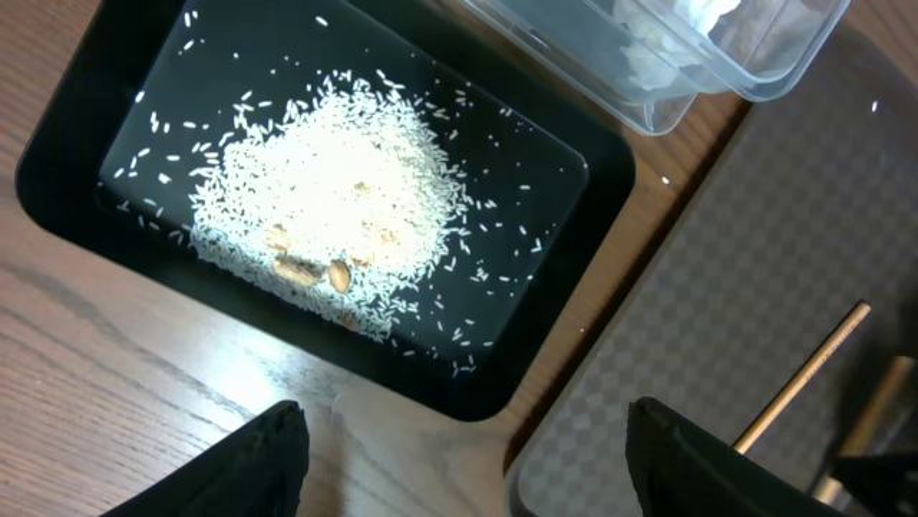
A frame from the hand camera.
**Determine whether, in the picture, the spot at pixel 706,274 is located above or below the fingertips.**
Above

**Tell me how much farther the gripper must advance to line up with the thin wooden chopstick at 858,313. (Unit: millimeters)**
About 231mm

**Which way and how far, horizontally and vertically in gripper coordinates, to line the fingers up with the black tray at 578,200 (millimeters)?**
Right by 75mm; down by 26mm

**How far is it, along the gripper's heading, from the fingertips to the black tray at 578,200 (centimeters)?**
About 21.6cm

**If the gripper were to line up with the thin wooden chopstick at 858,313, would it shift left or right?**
Right

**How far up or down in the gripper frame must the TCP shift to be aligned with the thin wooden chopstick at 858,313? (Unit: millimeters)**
Down by 121mm

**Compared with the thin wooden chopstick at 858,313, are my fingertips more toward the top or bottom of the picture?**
Bottom

